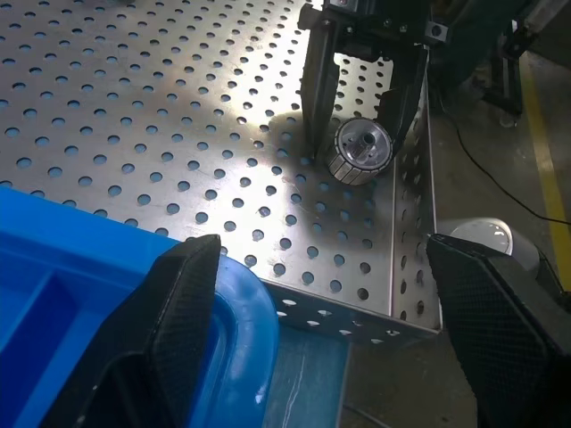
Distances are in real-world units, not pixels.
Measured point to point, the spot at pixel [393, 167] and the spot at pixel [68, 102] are 0.201 m apart.
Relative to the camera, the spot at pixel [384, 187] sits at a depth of 0.225 m.
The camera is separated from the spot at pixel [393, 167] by 0.236 m.
